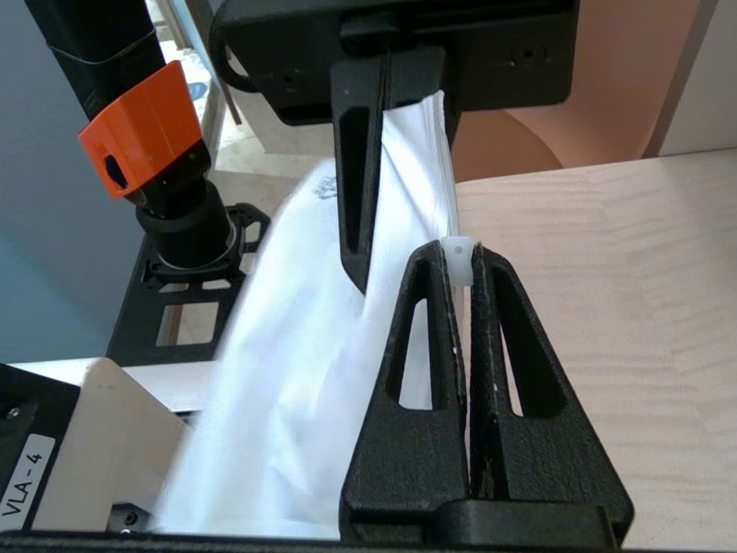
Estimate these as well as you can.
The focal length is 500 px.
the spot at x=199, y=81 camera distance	2.113 m
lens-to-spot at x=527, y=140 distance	0.947 m
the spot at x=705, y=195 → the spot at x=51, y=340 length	1.174 m
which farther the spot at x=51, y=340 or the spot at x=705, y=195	the spot at x=51, y=340
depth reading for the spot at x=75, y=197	0.975 m
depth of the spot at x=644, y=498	0.231 m
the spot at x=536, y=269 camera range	0.335 m
